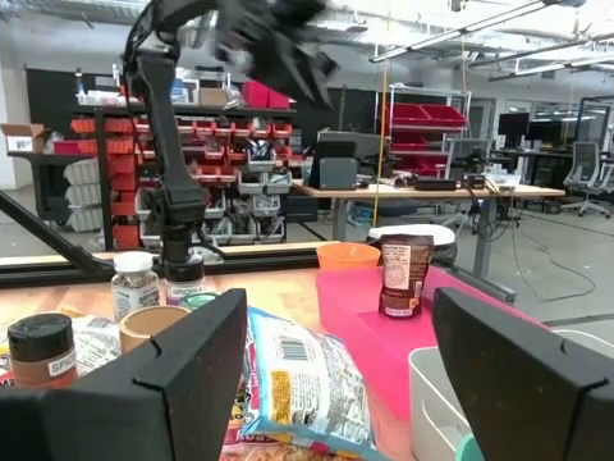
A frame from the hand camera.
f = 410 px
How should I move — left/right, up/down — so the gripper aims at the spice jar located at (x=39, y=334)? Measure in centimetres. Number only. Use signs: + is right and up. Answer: [-21.1, -12.8]
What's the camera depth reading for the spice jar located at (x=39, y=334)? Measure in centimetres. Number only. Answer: 31.4
